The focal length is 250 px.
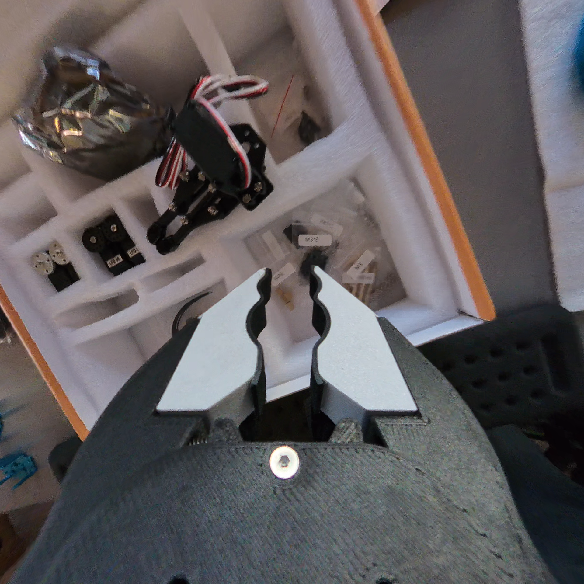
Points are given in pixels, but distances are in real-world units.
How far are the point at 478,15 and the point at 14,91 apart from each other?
1.172 feet

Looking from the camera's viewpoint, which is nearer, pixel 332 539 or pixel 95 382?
pixel 332 539

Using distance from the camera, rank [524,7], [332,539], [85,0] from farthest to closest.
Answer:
[524,7] → [85,0] → [332,539]

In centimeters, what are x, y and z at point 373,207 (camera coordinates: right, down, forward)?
(6.4, -6.7, 19.3)

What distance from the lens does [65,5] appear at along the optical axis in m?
0.154

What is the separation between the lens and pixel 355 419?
6.4cm

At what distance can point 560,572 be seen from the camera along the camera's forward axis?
0.235 m

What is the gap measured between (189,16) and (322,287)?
19.2 cm

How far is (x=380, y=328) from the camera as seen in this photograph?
0.090 meters

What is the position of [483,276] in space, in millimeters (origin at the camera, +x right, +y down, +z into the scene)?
(176, -14, 225)

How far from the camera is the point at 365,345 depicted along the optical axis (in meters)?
0.083

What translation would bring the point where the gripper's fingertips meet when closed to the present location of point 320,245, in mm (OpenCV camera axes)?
(27, -28, 73)

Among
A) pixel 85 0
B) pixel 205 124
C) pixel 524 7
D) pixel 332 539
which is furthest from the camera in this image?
pixel 524 7

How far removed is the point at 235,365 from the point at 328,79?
18.5 cm

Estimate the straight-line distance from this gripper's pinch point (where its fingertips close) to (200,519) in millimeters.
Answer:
123

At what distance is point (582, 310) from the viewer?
214 mm

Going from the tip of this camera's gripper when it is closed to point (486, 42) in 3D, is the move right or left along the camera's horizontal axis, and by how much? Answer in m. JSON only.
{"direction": "right", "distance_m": 0.155}

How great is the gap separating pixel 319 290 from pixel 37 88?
22.4 centimetres

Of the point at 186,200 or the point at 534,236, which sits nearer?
the point at 186,200

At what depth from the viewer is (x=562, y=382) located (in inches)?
8.38

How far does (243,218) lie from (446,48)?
21.8 centimetres

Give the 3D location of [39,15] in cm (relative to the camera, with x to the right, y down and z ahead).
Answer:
(-16.1, -17.6, 15.6)

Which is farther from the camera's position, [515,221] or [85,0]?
[515,221]

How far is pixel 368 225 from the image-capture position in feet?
0.713

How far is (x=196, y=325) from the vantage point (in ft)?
0.300

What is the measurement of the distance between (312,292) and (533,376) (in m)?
0.230

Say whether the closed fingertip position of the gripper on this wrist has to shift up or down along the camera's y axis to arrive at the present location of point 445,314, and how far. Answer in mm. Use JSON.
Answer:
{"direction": "down", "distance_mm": 30}
